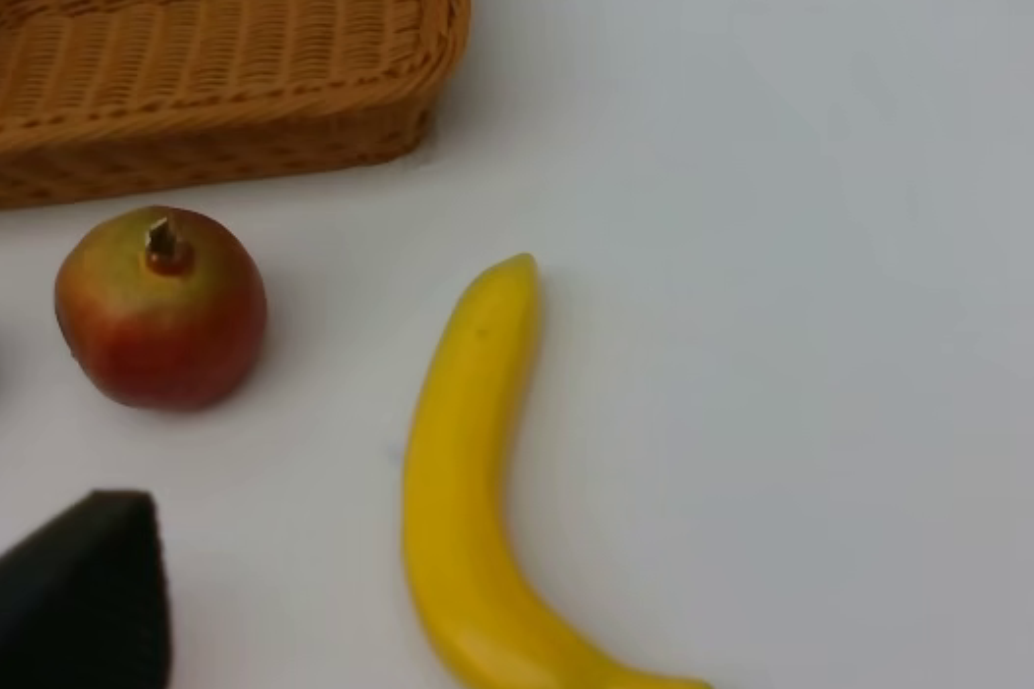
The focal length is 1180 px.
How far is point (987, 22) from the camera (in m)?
0.557
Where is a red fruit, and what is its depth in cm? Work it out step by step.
Pixel: (161, 313)
Endpoints: (118, 217), (211, 405)
Span in pixels = √((211 − 118)² + (405 − 217)²) = 210 px
Real span ≈ 7.6 cm
Distance = focal length × real span / span in pixels = 1180 × 7.6 / 210 = 42.7 cm
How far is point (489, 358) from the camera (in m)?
0.432
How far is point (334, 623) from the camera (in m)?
0.393
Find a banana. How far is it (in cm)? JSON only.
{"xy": [469, 493], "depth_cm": 39.3}
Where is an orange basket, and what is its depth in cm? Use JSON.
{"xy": [206, 126], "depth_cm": 47.9}
